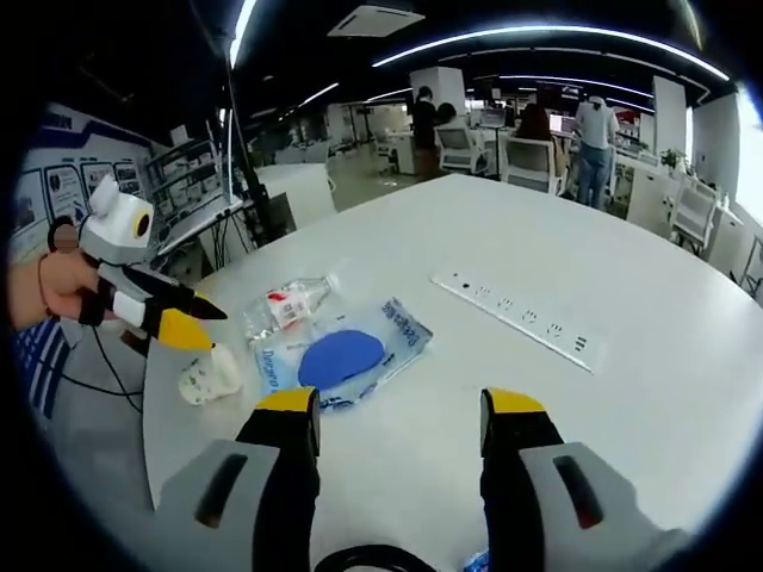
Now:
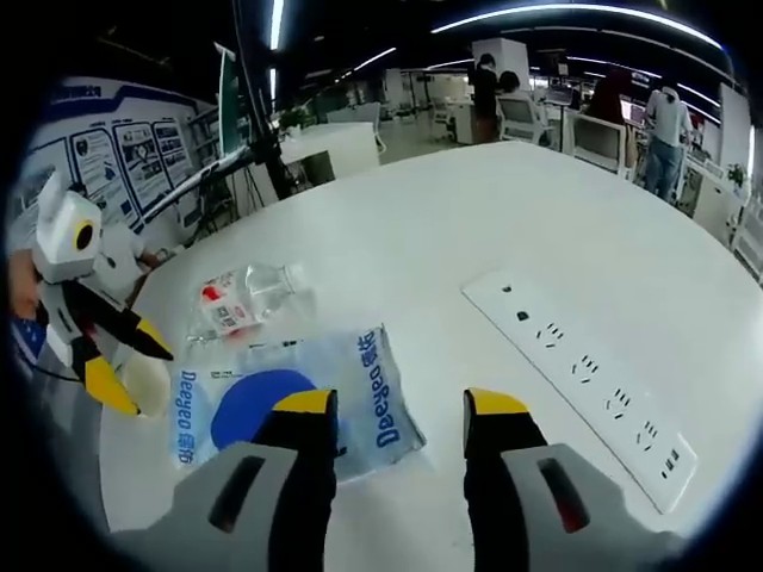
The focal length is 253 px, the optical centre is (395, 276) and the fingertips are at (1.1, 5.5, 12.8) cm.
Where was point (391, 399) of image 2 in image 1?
[411, 323]
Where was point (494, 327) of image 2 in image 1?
[452, 292]
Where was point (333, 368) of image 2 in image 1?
[373, 323]
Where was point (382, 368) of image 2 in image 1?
[401, 314]
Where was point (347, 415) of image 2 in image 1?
[388, 340]
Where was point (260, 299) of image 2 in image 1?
[312, 298]
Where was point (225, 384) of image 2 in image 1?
[300, 351]
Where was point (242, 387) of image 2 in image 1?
[317, 347]
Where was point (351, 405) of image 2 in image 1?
[389, 335]
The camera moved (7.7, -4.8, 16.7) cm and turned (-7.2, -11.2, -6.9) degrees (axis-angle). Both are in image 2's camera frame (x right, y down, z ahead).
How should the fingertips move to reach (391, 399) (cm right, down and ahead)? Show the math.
In image 1: (411, 323)
Lens distortion: too large to triangulate
Estimated depth ≈ 13.7 cm
Right of the camera ≈ -0.2 cm
Down from the camera ≈ 7.3 cm
From the fingertips = (right, down, depth) − fingertips = (-0.2, 7.3, 13.7) − (1.1, 5.5, 12.8) = (-1.3, 1.8, 0.9) cm
Between the fingers? maybe
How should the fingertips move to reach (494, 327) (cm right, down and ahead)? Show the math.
In image 1: (452, 292)
Lens distortion: small
Without the rotation = (452, 292) rotated by (7.2, 11.2, 6.9) degrees = (506, 270)
Disparity in y = 270 − 327 = -57 px
Pixels from centre = 270 − 276 = -6 px
Depth = (focal length × move down − pixels from centre × move ahead) ÷ disparity = (253 × (-4.8) − (-6) × 16.7) ÷ (-57) = (-1214.4 − (-100.2)) ÷ (-57) = -1114.2 ÷ (-57) = 19.5 cm
Right of the camera ≈ 8.2 cm
Down from the camera ≈ 4.2 cm
From the fingertips = (right, down, depth) − fingertips = (8.2, 4.2, 19.5) − (1.1, 5.5, 12.8) = (7.1, -1.3, 6.7) cm
Between the fingers? no
